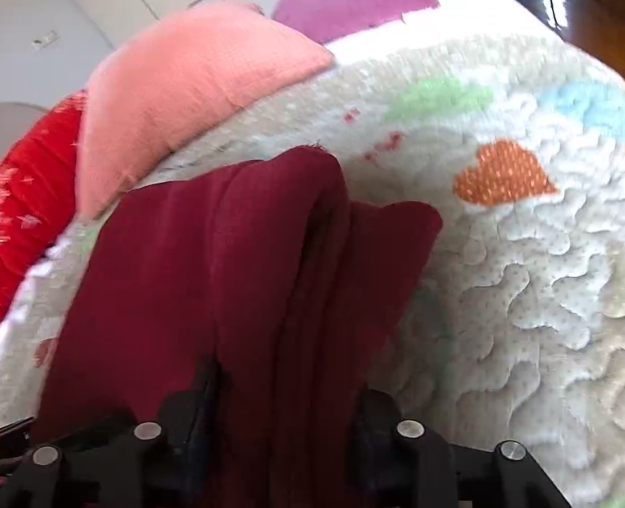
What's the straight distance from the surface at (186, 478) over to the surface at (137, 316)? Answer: 11.6 cm
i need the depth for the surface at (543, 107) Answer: 20.0 cm
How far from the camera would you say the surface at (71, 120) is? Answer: 55.9 cm
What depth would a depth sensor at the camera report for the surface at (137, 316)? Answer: 15.8 cm
